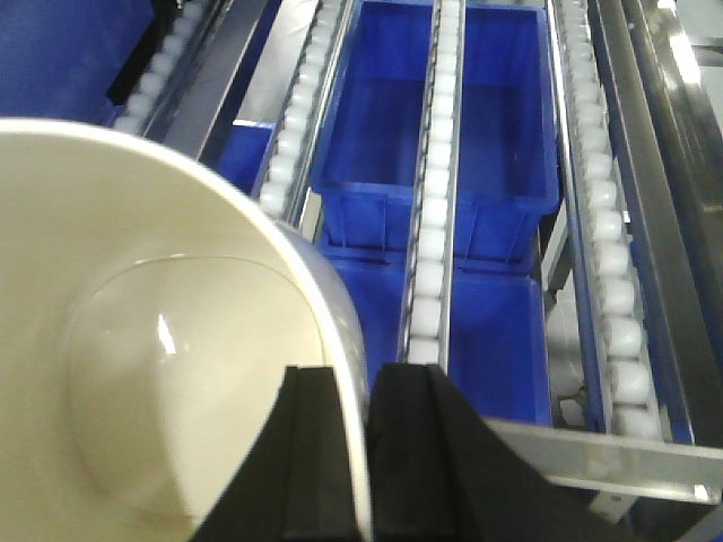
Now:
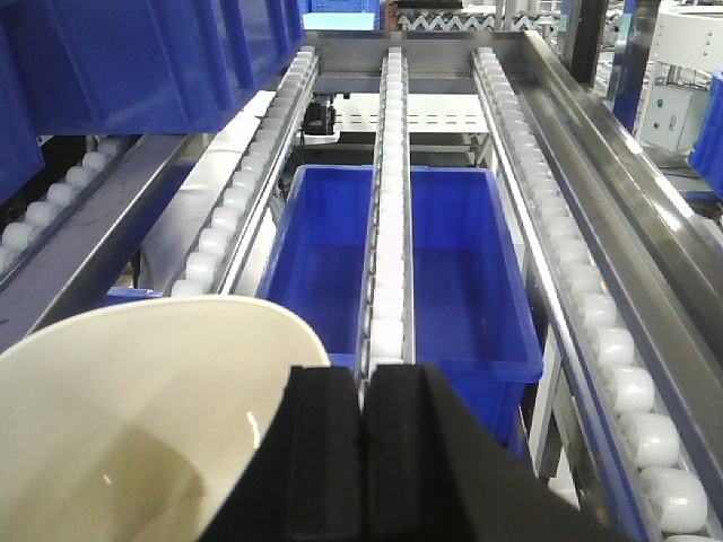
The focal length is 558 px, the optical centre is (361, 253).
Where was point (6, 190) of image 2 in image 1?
[132, 42]
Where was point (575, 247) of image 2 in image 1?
[593, 112]
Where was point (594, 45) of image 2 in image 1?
out of view
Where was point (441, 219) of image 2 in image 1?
[489, 57]
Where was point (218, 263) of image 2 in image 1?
[308, 116]
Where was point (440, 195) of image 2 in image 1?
[490, 34]
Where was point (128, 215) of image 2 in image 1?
[237, 72]
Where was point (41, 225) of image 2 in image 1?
[166, 74]
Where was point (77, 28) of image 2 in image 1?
out of view
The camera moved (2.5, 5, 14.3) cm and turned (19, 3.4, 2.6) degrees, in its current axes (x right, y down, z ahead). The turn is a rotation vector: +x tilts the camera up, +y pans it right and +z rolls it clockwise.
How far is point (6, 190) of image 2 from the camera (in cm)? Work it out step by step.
Match in image 1: (132, 42)
Lens distortion: small
Without the rotation = (132, 42) rotated by (-19, -3.4, -2.6) degrees = (103, 244)
Parallax in x = 103 - 6 = 97 px
Pixels from centre = 103 - 361 = -258 px
Depth = (focal length · move right - pixels from centre · move ahead) / parallax = (558 · 2.5 - (-258) · 14.3) / 97 = (1395 - (-3689.4)) / 97 = 5084.4 / 97 = 52.4 cm
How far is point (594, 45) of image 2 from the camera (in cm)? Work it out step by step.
Match in image 1: out of view, so can't triangulate
Depth by eye ≈ 79.4 cm
